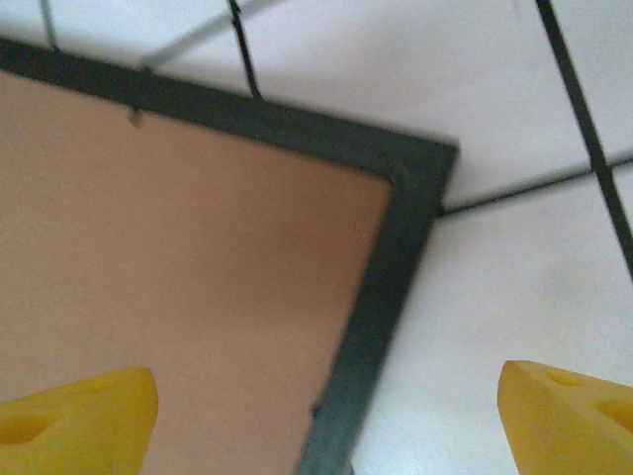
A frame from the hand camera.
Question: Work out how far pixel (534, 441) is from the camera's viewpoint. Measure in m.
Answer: Its depth is about 0.079 m.

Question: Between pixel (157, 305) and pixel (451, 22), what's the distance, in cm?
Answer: I get 15.5 cm.

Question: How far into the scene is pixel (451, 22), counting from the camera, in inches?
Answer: That's 5.0 in.

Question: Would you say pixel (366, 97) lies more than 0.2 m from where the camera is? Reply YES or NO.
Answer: NO

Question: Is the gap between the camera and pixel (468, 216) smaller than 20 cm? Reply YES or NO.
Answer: YES

